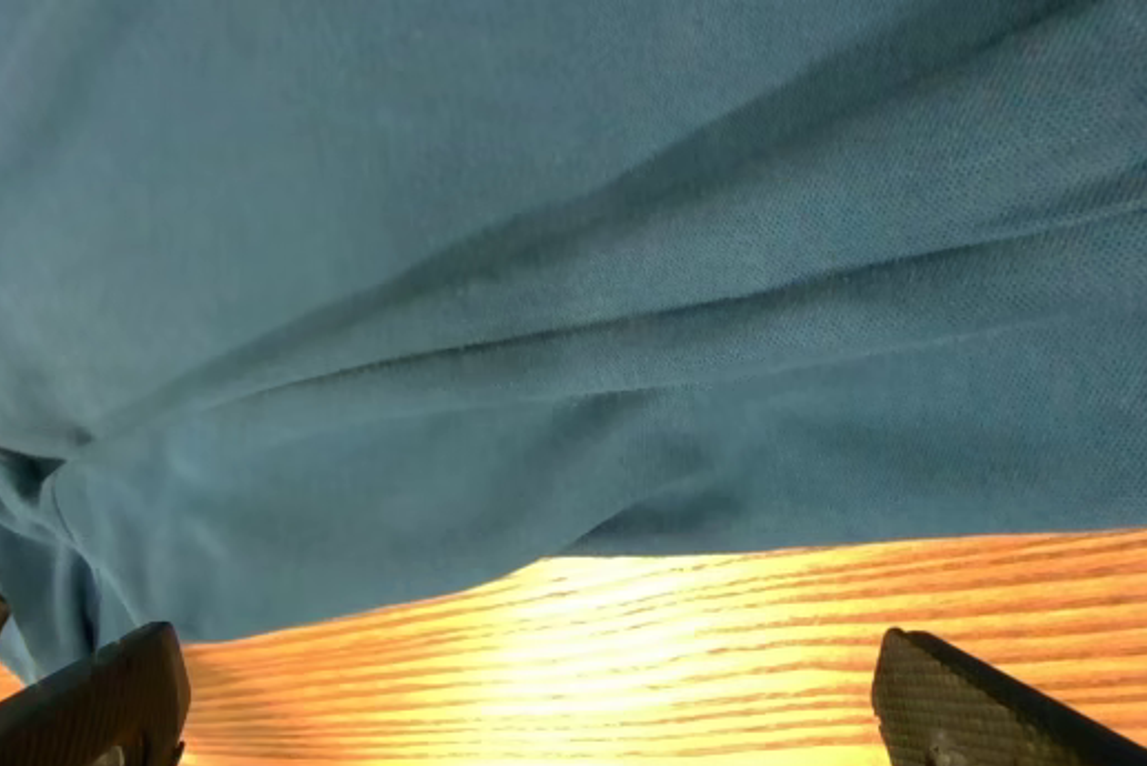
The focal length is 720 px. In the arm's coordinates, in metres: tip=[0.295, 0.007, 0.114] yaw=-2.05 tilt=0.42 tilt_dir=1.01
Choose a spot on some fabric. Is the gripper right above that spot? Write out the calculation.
Fabric: at (371, 298)
Going straight down, the gripper lands at: (729, 365)
Gap right in the image ≈ -0.122 m
Gap up in the image ≈ 0.005 m
Image right, in the arm's axes = (cos(yaw), sin(yaw)) = (cos(-2.05), sin(-2.05)) = (-0.461, -0.887)
Image up, in the arm's axes = (-sin(yaw), cos(yaw)) = (0.887, -0.461)
Move = gap right * image right + gap up * image up = -0.122 * (-0.461, -0.887) + 0.005 * (0.887, -0.461) = (0.061, 0.106) m
Goal = tip + move = (0.295, 0.007) + (0.061, 0.106) = (0.356, 0.113) m
Length of the move = sqrt(0.061^2 + 0.106^2) = 0.122 m
Lined up (within 0.02 m)? 0.122 >= 0.02, so no
